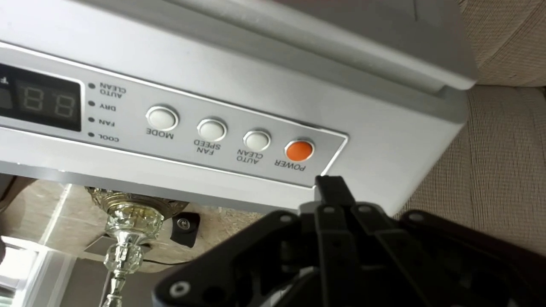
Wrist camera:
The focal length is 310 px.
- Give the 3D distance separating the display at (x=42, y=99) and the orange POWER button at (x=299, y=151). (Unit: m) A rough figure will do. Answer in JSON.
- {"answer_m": 0.13}
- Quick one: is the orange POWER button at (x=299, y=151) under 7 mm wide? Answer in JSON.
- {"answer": false}
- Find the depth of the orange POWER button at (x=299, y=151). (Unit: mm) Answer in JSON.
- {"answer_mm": 183}
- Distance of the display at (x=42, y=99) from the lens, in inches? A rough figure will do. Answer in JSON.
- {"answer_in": 6}
